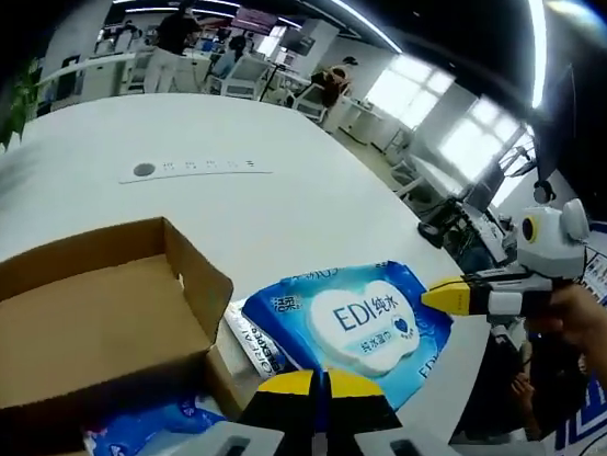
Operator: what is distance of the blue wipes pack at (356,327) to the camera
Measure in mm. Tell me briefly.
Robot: The depth is 139 millimetres.
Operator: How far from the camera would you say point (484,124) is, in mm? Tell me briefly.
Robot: It's 2857 millimetres away.
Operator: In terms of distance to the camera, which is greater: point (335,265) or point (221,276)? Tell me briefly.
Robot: Point (335,265), by depth.
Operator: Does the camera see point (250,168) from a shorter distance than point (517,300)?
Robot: no
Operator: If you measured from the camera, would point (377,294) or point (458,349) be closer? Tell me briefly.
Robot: Point (377,294), by the look of it.
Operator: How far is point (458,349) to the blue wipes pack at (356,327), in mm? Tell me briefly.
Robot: Straight line: 344 millimetres.
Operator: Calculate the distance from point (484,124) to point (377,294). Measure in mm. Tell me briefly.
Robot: Around 4553 millimetres.
